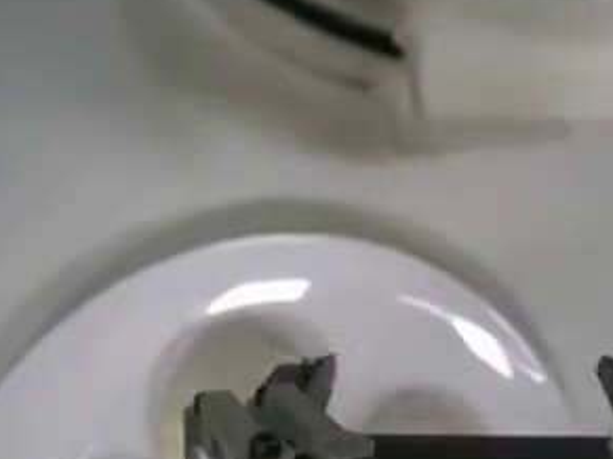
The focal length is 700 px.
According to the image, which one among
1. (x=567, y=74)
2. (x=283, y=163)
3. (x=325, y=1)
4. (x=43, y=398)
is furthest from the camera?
(x=283, y=163)

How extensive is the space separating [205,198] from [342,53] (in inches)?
5.00

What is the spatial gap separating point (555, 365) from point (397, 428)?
10.2 cm

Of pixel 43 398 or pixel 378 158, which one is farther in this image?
pixel 378 158

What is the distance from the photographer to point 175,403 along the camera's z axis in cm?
33.7

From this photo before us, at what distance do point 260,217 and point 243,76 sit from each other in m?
0.08

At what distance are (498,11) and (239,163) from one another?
0.20 meters

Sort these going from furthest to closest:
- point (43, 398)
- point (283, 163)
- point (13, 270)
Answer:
point (283, 163)
point (13, 270)
point (43, 398)

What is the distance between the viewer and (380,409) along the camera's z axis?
35.4 centimetres

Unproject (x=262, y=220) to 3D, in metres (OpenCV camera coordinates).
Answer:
(-0.021, -0.005, 0.377)

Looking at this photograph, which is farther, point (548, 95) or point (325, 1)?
point (325, 1)

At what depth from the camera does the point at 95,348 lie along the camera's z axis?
0.33m

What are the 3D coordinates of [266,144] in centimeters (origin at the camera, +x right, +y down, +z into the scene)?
(-2.0, -4.6, 38.9)

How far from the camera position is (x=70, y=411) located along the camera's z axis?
322 mm

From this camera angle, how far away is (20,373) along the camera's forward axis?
1.031ft

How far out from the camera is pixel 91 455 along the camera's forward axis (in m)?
0.33

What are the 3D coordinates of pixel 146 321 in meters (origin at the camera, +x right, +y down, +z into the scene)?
(-0.070, 0.041, 0.333)

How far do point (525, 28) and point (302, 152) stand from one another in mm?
195

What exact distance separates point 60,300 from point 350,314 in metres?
0.14

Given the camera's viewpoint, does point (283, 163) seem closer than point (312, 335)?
No

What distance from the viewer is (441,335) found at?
36.0 centimetres

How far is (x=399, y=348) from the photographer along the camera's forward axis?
35.8cm

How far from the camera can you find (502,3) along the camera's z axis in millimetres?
209
